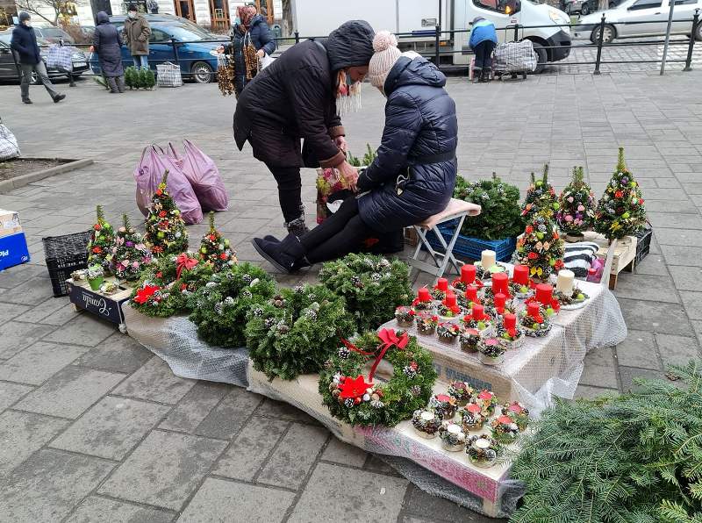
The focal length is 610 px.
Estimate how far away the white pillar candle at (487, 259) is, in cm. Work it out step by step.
Endpoints: (486, 249), (486, 270)
Real size ≈ 12.1 cm
Size in pixels = 270 - 249 = 21 px
Depth = focal length × real size / size in pixels = 610 × 12.1 / 21 = 351.5 cm
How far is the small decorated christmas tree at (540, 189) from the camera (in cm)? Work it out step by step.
Endpoints: (547, 163), (550, 218)
Real size ≈ 36.1 cm
Size in pixels = √((550 - 547)² + (218 - 163)²) = 55 px
Depth = focal length × real size / size in pixels = 610 × 36.1 / 55 = 400.4 cm
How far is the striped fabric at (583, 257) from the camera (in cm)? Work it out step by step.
Endpoints: (582, 241), (582, 279)
Real size ≈ 22.8 cm
Size in pixels = 279 - 241 = 38 px
Depth = focal length × real size / size in pixels = 610 × 22.8 / 38 = 366.0 cm
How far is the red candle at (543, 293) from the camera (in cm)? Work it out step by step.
Endpoints: (544, 283), (544, 306)
Real size ≈ 11.4 cm
Size in pixels = 306 - 283 = 23 px
Depth = focal length × real size / size in pixels = 610 × 11.4 / 23 = 302.3 cm
